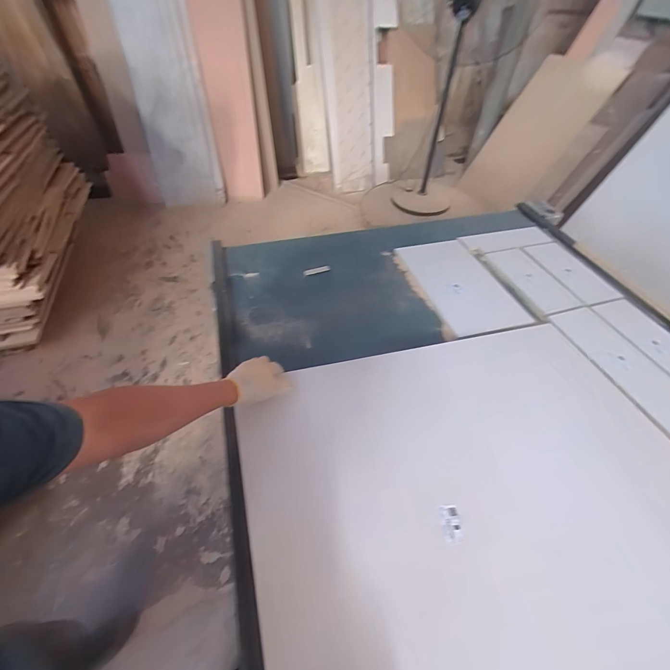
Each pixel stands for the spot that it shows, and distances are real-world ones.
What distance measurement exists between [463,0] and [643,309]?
1505mm

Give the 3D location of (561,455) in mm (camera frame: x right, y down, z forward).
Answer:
(512, 273, 751)

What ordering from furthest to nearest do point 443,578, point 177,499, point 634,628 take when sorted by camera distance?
1. point 177,499
2. point 443,578
3. point 634,628

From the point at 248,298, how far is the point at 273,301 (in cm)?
7.9

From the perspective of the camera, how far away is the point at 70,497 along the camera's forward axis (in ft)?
4.133

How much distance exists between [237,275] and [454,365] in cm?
72.1

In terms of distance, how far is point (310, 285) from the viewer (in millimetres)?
1088

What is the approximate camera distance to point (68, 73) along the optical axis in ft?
5.734

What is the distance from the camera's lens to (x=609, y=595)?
58.4 cm

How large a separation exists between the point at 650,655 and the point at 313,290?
1013mm

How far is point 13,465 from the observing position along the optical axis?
0.927 feet

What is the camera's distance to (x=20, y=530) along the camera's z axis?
117.4 cm

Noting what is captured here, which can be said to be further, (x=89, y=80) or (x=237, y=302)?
(x=89, y=80)

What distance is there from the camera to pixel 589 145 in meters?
2.121

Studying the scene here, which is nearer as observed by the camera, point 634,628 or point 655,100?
point 634,628

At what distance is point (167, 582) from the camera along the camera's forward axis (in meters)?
1.154

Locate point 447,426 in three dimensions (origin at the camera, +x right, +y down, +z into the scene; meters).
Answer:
(0.281, 0.228, 0.830)

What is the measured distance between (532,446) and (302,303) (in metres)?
0.703

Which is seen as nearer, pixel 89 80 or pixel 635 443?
pixel 635 443

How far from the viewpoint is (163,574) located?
3.827ft

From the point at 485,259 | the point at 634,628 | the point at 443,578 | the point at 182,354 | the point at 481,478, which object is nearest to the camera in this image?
the point at 634,628

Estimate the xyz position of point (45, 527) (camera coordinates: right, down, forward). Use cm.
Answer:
(-103.7, 69.1, 119.2)

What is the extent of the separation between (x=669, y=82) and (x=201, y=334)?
9.367ft
